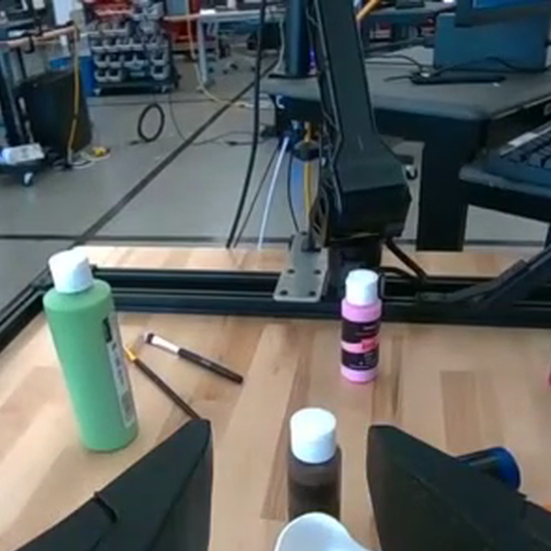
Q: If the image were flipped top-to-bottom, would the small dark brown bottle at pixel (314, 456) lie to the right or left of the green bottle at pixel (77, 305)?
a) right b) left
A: a
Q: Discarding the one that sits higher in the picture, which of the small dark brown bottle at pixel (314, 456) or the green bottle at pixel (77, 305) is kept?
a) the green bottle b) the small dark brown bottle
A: b
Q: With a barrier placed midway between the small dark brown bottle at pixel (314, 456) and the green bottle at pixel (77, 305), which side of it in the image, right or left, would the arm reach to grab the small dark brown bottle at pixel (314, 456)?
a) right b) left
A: a
